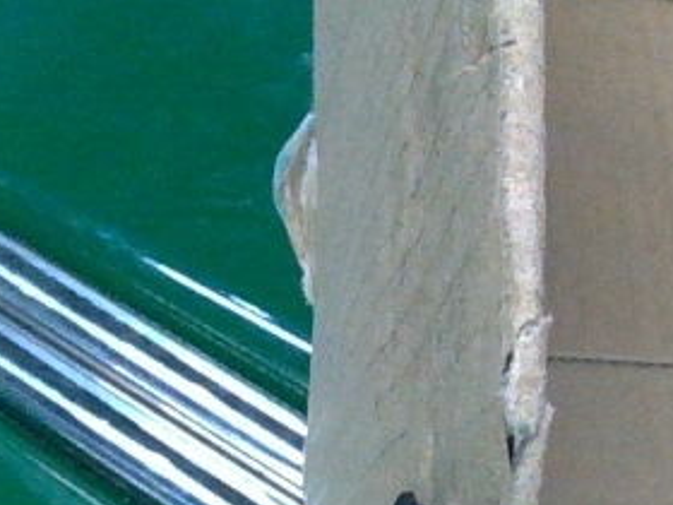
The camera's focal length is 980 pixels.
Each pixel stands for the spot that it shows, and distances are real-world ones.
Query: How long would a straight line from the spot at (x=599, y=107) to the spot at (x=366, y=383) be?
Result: Approximately 22.0 cm.
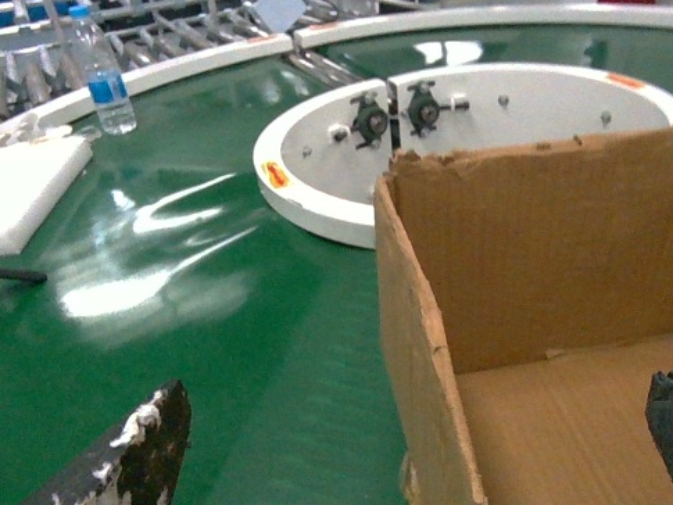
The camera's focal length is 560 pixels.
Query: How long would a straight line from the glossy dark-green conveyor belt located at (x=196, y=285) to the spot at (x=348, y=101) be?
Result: Approximately 49.4 cm.
